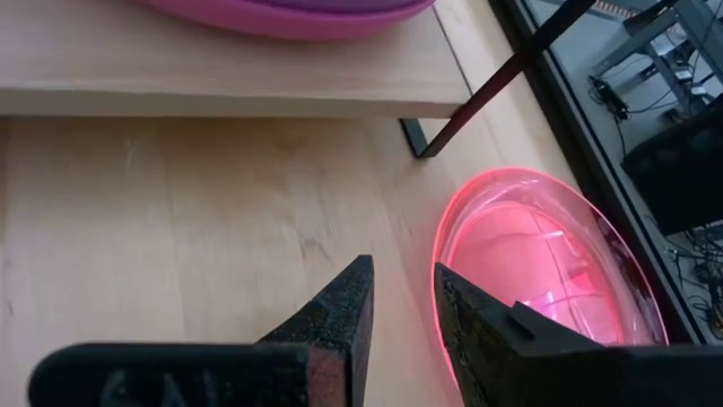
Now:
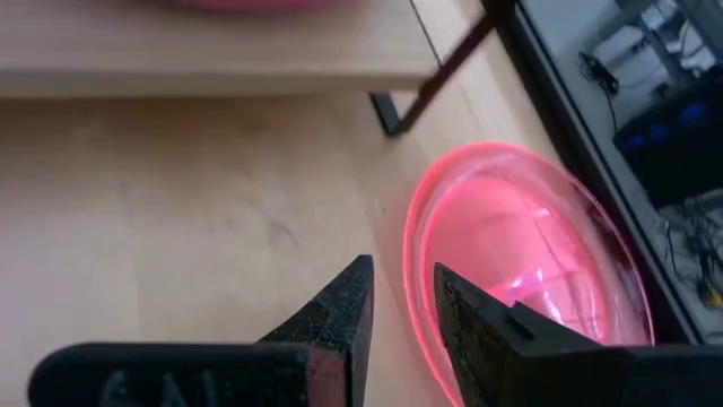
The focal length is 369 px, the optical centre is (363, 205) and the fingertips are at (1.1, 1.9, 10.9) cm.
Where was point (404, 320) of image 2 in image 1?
[427, 330]
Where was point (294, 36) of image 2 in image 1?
[334, 66]
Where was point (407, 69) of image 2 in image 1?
[438, 98]
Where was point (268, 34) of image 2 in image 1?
[311, 64]
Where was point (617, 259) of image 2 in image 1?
[634, 284]
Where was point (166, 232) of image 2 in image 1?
[206, 241]
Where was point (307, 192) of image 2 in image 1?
[338, 209]
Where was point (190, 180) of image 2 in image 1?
[229, 193]
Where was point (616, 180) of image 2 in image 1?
[633, 206]
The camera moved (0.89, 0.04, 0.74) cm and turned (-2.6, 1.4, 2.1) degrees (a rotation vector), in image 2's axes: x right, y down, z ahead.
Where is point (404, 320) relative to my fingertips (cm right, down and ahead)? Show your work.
Match in image 1: (427, 330)
Lens distortion: small, but there's too little parallax to triangulate reliably
Estimated depth ≈ 15.4 cm
Right of the camera = (x - centre x) · depth / focal length = (404 - 363) · 15.4 / 369 = 1.7 cm
Down from the camera = (y - centre y) · depth / focal length = (320 - 205) · 15.4 / 369 = 4.8 cm
From the fingertips = (right, down, depth) - fingertips = (1.7, 4.8, 15.4) - (1.1, 1.9, 10.9) = (0.6, 2.9, 4.5) cm
Between the fingers? no
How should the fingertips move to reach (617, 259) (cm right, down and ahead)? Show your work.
Match in image 1: (634, 284)
Lens distortion: small
Without the rotation = (634, 284) rotated by (2.6, -1.4, -2.1) degrees = (621, 256)
Disparity in x = 621 - 617 = 4 px, too small to triangulate
Estimated depth ≈ 21.6 cm
Right of the camera = (x - centre x) · depth / focal length = (617 - 363) · 21.6 / 369 = 14.9 cm
Down from the camera = (y - centre y) · depth / focal length = (259 - 205) · 21.6 / 369 = 3.2 cm
From the fingertips = (right, down, depth) - fingertips = (14.9, 3.2, 21.6) - (1.1, 1.9, 10.9) = (13.8, 1.3, 10.7) cm
Between the fingers? no
